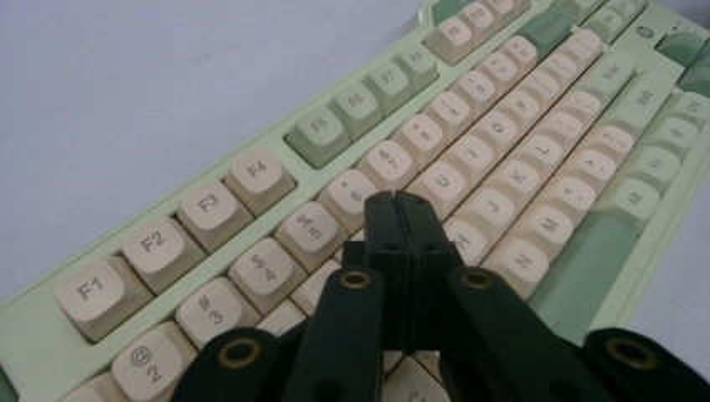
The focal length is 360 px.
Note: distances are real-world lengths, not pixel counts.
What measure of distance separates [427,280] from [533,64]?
0.143 meters

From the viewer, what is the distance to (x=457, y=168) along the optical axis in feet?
0.450

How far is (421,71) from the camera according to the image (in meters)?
0.153

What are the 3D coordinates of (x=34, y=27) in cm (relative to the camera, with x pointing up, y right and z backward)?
(9.8, -18.0, -20.3)

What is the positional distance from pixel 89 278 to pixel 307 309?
60mm

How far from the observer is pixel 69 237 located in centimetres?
14.3

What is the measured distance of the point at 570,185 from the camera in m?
0.137

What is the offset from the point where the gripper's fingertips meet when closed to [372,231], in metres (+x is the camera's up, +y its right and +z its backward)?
(0.000, -0.006, 0.030)

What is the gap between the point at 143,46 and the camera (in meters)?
0.202

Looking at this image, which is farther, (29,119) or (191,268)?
(29,119)

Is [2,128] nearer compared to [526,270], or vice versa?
[526,270]

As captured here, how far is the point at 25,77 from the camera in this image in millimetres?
184

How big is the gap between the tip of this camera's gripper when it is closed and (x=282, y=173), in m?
0.039

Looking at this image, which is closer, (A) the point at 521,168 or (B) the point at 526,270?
(B) the point at 526,270

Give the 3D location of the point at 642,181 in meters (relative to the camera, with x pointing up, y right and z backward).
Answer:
(0.008, 0.113, -0.141)

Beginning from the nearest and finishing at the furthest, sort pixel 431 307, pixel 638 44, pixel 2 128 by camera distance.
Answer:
pixel 431 307 → pixel 2 128 → pixel 638 44

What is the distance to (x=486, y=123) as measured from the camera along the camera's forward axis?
147 millimetres

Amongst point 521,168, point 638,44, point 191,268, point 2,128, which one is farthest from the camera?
point 638,44

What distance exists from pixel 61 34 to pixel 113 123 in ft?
0.260

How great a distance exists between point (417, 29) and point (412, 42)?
0.011m

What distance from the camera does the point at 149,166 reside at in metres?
0.162

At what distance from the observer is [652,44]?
7.75 inches

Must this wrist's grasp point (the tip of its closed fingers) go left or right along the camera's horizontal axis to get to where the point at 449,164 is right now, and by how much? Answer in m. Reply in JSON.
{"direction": "right", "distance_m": 0.026}

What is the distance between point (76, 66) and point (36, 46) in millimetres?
29

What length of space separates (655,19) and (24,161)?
1.098 ft

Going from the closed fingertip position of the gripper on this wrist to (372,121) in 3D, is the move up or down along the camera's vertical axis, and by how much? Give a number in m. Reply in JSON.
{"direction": "up", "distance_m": 0.039}

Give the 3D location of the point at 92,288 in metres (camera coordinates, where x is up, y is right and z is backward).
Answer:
(-0.024, -0.071, -0.097)
